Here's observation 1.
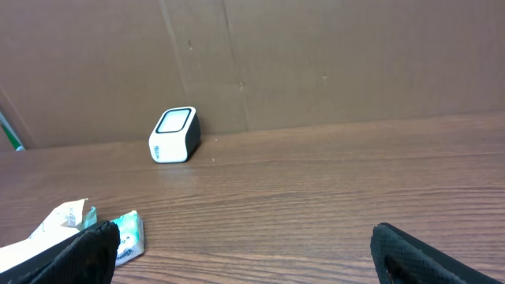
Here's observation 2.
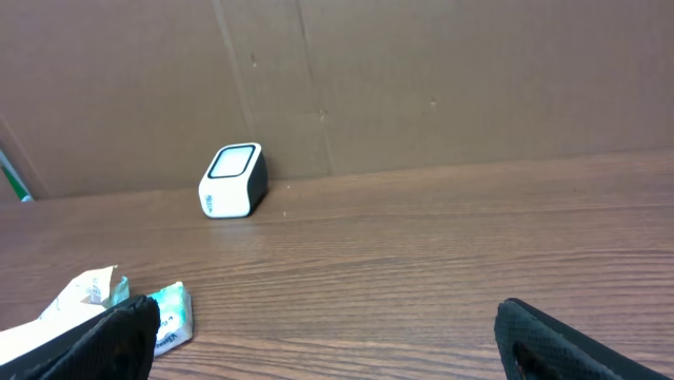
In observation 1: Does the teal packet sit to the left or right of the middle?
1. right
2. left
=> 2
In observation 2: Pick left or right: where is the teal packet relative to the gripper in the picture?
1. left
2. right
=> 1
